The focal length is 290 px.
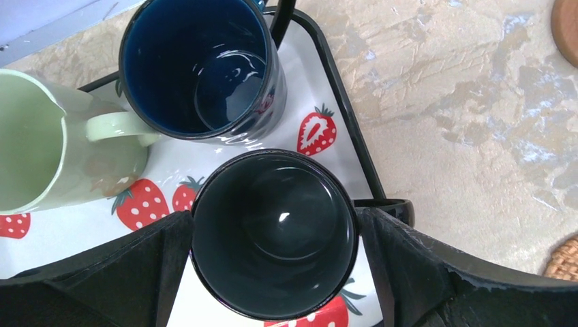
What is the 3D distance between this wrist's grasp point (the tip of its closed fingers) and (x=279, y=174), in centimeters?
3.4

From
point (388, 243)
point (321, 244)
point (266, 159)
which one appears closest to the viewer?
point (388, 243)

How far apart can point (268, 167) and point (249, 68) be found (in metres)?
0.105

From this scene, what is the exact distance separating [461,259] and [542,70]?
221mm

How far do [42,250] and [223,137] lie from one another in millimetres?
233

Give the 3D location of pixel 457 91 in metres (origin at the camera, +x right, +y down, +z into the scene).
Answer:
(0.128, -0.058, 0.226)

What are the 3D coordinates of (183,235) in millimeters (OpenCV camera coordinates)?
(-51, 32, 135)

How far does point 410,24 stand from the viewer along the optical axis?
0.231 meters

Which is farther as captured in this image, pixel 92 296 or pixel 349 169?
pixel 349 169

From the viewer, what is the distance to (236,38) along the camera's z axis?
21.5cm

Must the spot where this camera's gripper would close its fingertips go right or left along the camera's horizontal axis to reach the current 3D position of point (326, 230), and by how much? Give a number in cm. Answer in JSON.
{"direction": "right", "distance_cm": 2.8}

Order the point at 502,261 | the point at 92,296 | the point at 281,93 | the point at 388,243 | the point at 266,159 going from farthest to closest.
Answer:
the point at 502,261 > the point at 281,93 > the point at 266,159 > the point at 388,243 > the point at 92,296

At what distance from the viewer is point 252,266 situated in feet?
0.568

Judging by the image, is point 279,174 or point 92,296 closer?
point 92,296

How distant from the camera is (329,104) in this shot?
0.231 meters

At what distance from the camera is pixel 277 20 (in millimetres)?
205

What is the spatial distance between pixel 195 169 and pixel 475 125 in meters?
0.228

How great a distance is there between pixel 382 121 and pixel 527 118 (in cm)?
10.7

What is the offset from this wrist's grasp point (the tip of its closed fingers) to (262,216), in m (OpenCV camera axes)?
(-0.012, 0.006, 0.036)

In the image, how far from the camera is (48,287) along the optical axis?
0.202 ft

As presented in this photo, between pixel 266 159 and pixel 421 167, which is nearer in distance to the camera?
pixel 266 159

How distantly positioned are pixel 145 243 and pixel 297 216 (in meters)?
0.098

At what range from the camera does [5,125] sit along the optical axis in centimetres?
20.2

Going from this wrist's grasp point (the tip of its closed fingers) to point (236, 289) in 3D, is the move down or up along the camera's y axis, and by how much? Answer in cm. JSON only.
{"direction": "down", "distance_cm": 4.1}

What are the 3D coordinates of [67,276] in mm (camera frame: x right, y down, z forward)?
(-53, 26, 68)

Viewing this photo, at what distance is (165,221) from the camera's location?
0.401 feet

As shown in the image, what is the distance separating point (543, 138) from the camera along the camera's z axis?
0.717 feet
